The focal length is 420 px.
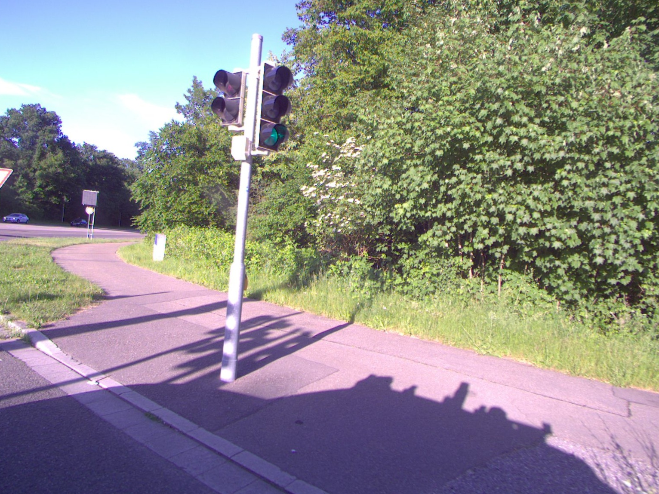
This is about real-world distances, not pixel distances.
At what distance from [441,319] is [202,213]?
18336 millimetres

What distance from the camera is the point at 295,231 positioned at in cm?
1593

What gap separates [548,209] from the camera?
7.36 meters

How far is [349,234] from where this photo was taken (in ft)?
41.5

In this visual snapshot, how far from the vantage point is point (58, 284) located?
28.3ft

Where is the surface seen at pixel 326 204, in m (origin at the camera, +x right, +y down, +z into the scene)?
(-0.09, -1.23, 12.70)

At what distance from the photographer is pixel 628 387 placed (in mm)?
5607

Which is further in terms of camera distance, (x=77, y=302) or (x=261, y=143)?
(x=77, y=302)

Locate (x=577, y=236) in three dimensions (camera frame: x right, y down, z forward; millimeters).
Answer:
(4226, -164, 7371)

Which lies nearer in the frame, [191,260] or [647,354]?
[647,354]

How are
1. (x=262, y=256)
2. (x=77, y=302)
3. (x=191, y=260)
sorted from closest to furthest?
(x=77, y=302)
(x=262, y=256)
(x=191, y=260)

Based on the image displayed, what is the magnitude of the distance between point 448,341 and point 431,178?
3000 mm

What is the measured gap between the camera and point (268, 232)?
14184mm

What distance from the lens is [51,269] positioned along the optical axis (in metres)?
10.8

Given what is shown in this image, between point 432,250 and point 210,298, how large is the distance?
502cm

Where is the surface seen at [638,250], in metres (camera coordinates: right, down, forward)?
(5.67, 0.06, 7.94)

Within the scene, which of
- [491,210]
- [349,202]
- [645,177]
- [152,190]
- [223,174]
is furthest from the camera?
[152,190]

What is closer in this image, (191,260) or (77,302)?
(77,302)

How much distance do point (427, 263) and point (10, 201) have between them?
8294 cm

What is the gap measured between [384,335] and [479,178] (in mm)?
3326

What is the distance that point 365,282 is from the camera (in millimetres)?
10113

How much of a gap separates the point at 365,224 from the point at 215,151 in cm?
1636

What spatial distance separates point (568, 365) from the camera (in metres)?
6.06
